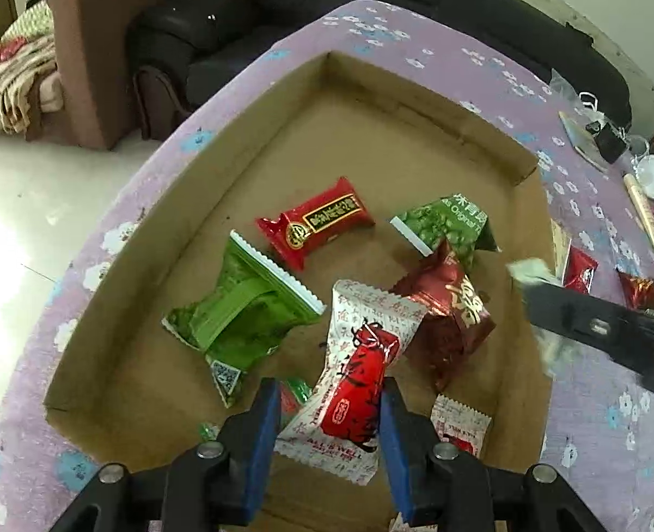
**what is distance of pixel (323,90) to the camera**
The distance between the lens and pixel (323,90) is 252 mm.

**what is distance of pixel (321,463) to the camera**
The distance between the lens and pixel (321,463) is 107 mm.

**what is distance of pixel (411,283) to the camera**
The distance between the lens and pixel (411,283) is 150 mm.

